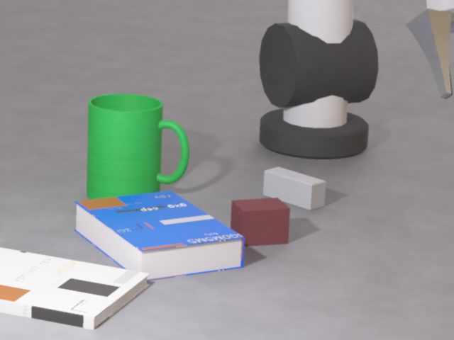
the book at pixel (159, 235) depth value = 1.6m
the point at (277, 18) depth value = 2.9m
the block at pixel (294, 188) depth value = 1.8m
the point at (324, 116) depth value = 2.0m
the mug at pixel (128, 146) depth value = 1.8m
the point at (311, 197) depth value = 1.8m
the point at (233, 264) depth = 1.6m
